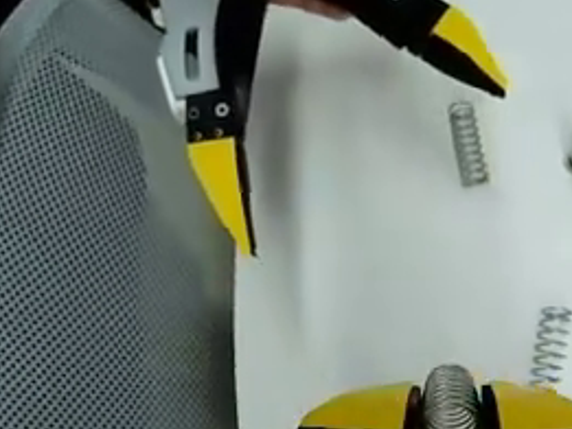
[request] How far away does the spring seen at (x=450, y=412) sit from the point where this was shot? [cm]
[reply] 10.9
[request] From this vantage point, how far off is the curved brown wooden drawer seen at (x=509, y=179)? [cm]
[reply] Not in the image
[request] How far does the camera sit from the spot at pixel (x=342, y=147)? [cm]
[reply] 28.7
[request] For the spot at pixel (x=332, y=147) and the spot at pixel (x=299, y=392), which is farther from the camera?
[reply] spot at pixel (x=332, y=147)
